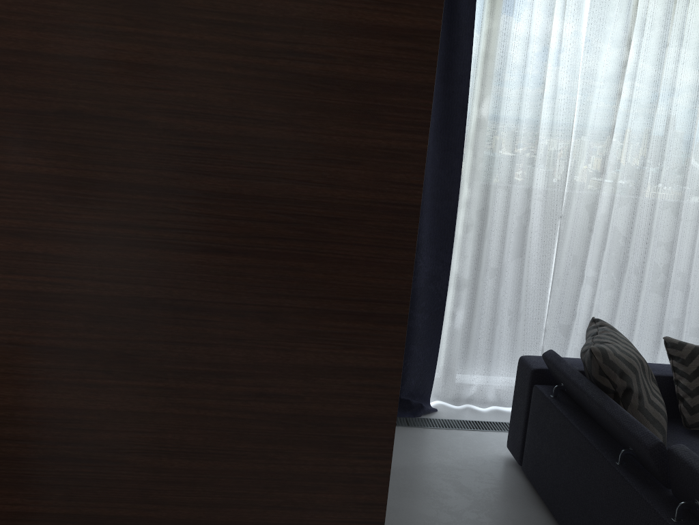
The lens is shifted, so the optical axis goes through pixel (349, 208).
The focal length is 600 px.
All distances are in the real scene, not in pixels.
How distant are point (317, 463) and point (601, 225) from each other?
2.40m

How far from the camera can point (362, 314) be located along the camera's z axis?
4.93ft

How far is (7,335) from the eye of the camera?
143cm

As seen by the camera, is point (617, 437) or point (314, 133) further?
point (617, 437)

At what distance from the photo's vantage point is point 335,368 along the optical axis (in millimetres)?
1513

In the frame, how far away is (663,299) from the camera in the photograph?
3.39 m

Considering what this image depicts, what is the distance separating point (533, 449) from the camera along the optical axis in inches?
103

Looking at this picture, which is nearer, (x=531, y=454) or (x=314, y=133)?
(x=314, y=133)

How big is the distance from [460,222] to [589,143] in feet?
2.76

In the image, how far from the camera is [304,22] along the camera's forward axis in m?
1.40

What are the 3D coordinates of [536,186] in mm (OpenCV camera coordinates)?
(1025, -122, 3297)

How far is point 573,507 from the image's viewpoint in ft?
7.36

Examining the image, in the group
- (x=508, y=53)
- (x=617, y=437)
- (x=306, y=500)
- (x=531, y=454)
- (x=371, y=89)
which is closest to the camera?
(x=371, y=89)

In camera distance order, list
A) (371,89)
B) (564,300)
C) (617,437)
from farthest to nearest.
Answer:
(564,300)
(617,437)
(371,89)

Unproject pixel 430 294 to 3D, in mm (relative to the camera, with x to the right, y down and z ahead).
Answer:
(434, 462, 3231)

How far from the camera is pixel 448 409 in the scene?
3.35 meters

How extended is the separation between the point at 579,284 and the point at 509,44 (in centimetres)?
135

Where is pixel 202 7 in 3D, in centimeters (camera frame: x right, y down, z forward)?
(-34, -46, 138)

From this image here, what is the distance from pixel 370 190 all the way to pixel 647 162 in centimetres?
247

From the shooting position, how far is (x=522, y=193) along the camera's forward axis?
3263 mm

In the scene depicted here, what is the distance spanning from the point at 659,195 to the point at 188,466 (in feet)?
9.64

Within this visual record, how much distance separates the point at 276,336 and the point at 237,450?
31 cm

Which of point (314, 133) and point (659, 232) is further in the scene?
point (659, 232)
